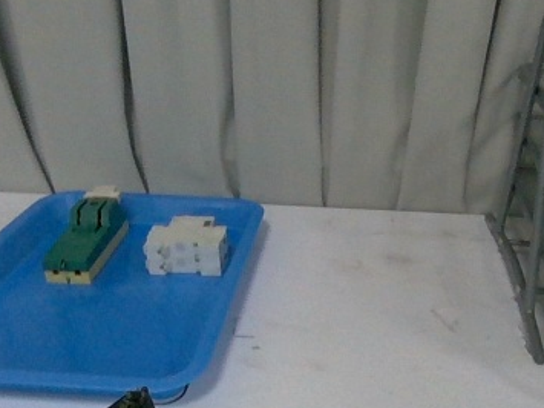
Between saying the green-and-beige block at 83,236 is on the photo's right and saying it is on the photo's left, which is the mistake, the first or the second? The first
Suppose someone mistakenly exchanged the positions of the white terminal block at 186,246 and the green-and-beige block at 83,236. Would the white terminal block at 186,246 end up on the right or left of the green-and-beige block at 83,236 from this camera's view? Left
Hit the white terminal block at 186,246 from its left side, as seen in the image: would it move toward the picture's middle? Yes
